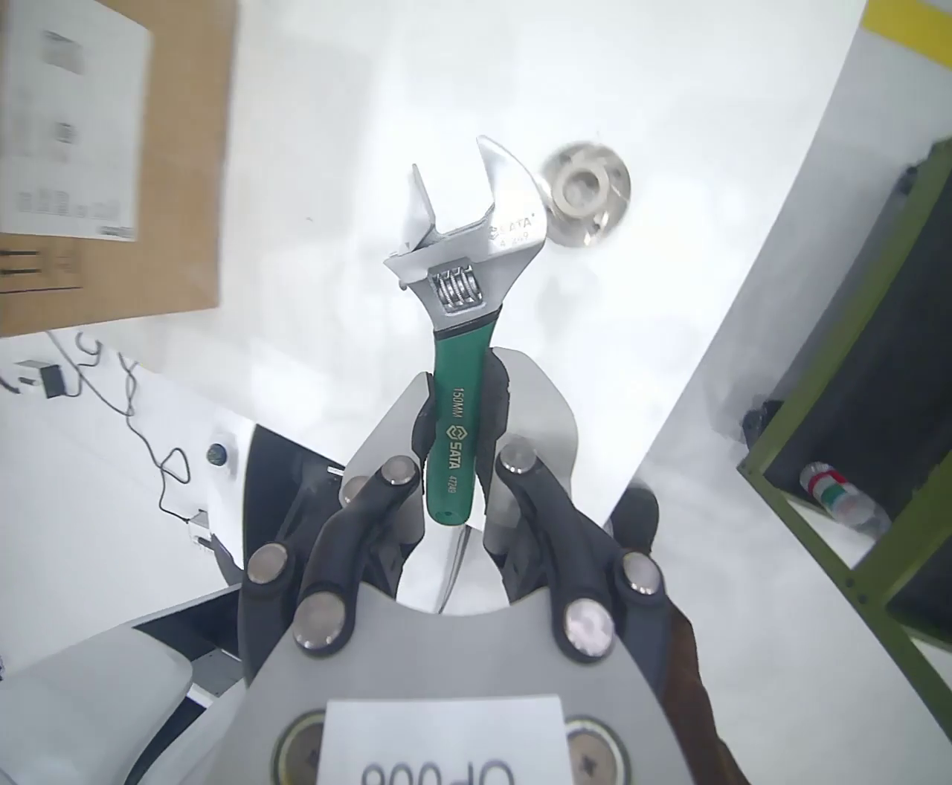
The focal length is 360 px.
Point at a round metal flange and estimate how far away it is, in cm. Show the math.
Location: (584, 194)
Edge pixels: (577, 143), (595, 242)
Apparent size = √((595 − 577)² + (242 − 143)²) = 101 px
Actual size ≈ 5.8 cm
Distance = focal length × actual size ÷ apparent size = 360 × 5.8 ÷ 101 = 20.7 cm
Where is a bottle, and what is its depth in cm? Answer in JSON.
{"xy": [837, 493], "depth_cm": 56.1}
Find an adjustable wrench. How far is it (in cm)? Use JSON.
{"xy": [466, 299], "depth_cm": 10.0}
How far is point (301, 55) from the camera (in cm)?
23.8
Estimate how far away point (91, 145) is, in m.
0.19
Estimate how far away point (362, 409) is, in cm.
29.8
